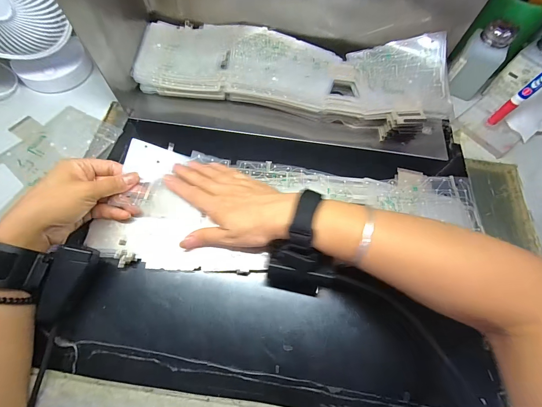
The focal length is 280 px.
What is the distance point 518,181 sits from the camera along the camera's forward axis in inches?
15.35

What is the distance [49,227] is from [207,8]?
0.369 m

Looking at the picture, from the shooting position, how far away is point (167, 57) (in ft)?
1.346

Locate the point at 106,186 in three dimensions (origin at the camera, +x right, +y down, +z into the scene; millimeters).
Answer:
(-180, -18, 301)

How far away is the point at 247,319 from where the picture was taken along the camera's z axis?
289 mm

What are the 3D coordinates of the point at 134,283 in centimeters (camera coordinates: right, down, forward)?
(-14.9, 8.8, 30.1)

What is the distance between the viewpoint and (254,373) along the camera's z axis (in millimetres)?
273

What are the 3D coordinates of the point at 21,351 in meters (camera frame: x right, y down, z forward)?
(-0.228, 0.135, 0.251)

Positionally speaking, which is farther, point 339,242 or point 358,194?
point 358,194

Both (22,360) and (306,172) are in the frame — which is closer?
(22,360)

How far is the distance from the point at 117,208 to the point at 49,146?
162 millimetres

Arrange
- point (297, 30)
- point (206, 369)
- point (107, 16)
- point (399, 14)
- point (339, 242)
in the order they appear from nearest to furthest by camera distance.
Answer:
point (339, 242), point (206, 369), point (107, 16), point (399, 14), point (297, 30)

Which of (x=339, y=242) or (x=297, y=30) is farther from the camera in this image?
(x=297, y=30)

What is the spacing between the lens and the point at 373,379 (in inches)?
10.91

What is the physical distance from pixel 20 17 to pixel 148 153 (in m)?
0.208

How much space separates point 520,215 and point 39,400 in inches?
23.10

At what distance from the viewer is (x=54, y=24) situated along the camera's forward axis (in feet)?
1.126

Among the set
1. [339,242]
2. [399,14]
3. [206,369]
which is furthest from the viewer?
[399,14]

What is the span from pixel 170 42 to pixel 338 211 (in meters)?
0.371

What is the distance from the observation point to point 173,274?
305 millimetres

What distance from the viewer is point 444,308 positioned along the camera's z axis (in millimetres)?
222

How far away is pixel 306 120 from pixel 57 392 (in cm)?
42.7

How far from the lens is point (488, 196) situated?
0.377 m
